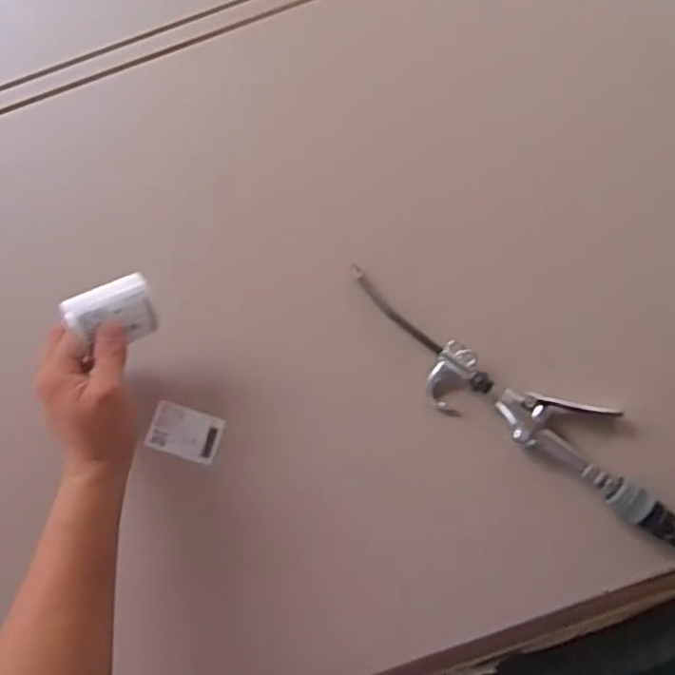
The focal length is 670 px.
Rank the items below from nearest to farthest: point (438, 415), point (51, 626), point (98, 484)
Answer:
1. point (51, 626)
2. point (98, 484)
3. point (438, 415)

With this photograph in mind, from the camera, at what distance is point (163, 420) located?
1.900 ft

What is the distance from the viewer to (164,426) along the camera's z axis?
57.7 centimetres

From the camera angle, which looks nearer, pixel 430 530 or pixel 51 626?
pixel 51 626

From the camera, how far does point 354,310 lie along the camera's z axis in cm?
58.7

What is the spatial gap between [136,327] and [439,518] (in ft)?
0.99

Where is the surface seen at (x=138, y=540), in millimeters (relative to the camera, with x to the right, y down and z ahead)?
(-167, 170, 565)

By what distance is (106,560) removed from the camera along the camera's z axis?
479 millimetres

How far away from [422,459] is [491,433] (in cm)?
6.4

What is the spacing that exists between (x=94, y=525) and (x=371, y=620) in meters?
0.26

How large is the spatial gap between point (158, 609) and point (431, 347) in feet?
1.03

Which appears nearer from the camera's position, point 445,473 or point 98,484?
point 98,484

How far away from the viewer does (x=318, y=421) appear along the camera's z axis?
1.991ft

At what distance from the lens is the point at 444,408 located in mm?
567

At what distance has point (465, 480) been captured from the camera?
58.0 centimetres

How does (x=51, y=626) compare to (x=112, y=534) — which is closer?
(x=51, y=626)

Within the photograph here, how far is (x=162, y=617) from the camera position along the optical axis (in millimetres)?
559

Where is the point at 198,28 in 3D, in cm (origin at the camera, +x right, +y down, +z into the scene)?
(-13.0, -28.8, 62.8)

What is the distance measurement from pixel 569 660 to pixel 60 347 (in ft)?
1.68

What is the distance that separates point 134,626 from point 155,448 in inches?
5.65

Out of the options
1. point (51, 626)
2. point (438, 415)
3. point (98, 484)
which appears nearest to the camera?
point (51, 626)

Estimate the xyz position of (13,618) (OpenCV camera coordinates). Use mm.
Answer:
(-203, 176, 424)

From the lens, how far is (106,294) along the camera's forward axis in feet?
1.68
